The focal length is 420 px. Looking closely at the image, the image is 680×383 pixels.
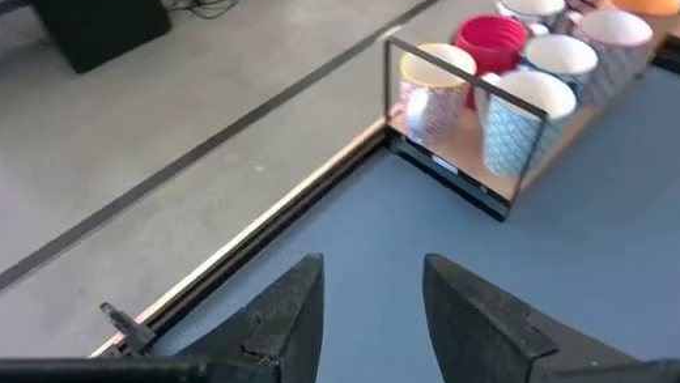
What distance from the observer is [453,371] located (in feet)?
0.28

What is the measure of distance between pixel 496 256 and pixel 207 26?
254.1 centimetres

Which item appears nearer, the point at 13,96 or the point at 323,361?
the point at 323,361

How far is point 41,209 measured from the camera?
1.74 m

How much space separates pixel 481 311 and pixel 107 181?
2.02 metres

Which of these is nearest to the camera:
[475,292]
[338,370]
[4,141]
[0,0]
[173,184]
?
[475,292]

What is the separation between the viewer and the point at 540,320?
70 millimetres

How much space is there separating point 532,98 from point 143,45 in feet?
8.41

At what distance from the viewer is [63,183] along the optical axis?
1827 millimetres

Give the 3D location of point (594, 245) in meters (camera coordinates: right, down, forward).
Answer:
(0.308, 0.065, 0.511)

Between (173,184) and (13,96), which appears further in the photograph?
(13,96)

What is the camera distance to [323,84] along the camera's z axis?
84.96 inches

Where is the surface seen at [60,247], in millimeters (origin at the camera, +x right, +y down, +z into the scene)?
(-1077, 217, 1608)

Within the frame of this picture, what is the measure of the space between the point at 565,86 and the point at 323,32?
2.19m

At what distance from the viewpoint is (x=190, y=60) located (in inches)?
93.08

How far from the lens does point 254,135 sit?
193.8 cm

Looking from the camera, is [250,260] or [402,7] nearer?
[250,260]

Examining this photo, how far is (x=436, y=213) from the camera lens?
1.822 ft

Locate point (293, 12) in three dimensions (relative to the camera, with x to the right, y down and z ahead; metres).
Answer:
(-0.288, -1.110, 2.632)

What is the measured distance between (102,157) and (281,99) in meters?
0.87

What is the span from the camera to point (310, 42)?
240.8cm

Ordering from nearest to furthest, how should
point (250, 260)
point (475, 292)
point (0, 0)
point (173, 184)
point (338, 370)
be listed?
point (475, 292)
point (338, 370)
point (250, 260)
point (173, 184)
point (0, 0)

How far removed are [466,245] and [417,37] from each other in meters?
2.10
